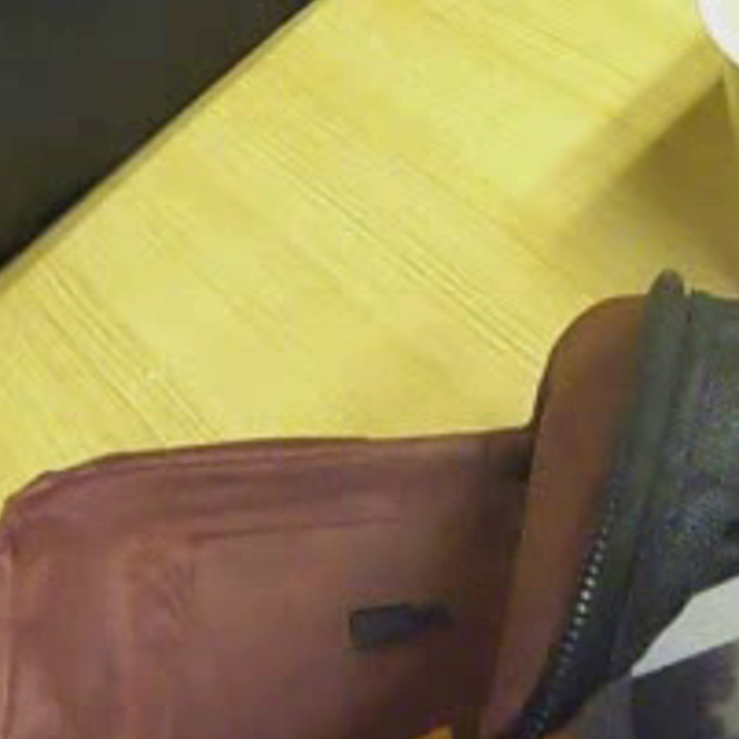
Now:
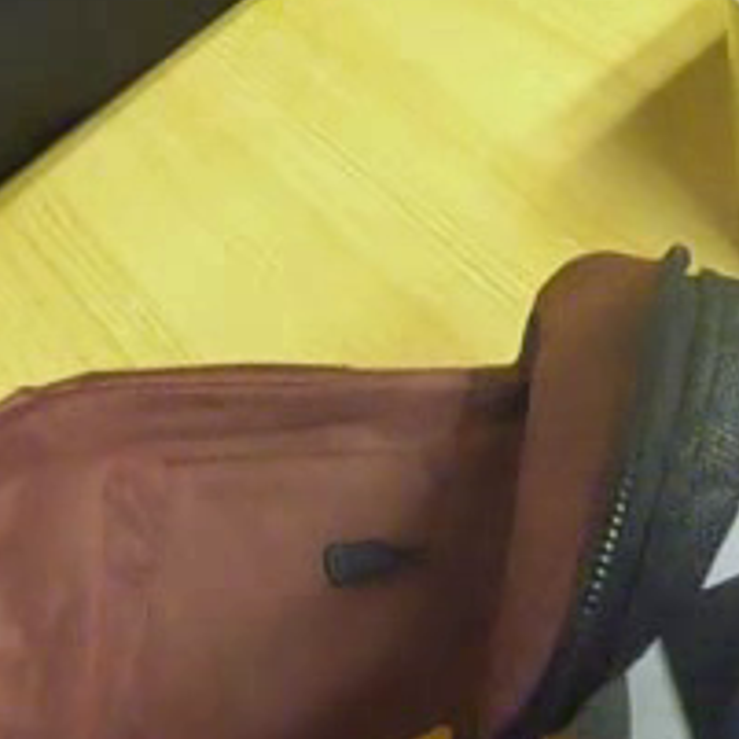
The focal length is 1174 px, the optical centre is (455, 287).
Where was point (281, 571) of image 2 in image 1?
[305, 637]
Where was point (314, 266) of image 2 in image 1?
[327, 327]
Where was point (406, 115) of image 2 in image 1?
[410, 170]
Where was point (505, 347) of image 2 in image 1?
[518, 407]
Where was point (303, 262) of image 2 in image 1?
[316, 323]
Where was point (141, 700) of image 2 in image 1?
out of view
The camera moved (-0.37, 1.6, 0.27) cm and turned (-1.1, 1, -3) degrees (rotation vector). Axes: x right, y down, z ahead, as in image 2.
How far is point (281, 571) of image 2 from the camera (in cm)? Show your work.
Match in image 1: (305, 637)
Lens distortion: too large to triangulate
Estimated depth ≈ 33.0 cm
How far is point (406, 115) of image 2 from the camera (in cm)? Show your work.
Match in image 1: (410, 170)
Lens distortion: too large to triangulate
Estimated depth ≈ 51.8 cm
